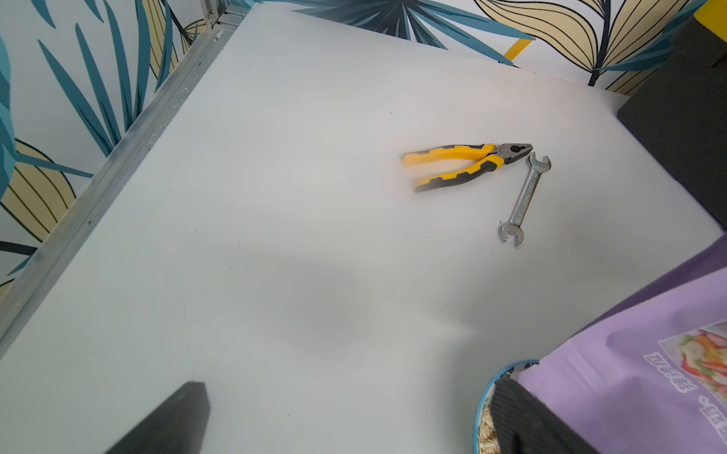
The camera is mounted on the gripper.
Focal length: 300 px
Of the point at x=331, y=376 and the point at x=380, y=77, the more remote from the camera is the point at x=380, y=77.
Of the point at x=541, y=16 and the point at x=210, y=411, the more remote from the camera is the point at x=541, y=16.
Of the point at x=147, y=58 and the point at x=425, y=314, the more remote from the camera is the point at x=147, y=58.
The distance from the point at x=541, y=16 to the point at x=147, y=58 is 584 millimeters.
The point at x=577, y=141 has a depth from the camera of 444 millimeters.
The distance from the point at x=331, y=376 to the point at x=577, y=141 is 449 millimeters.
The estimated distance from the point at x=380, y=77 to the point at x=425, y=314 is 330 millimeters.
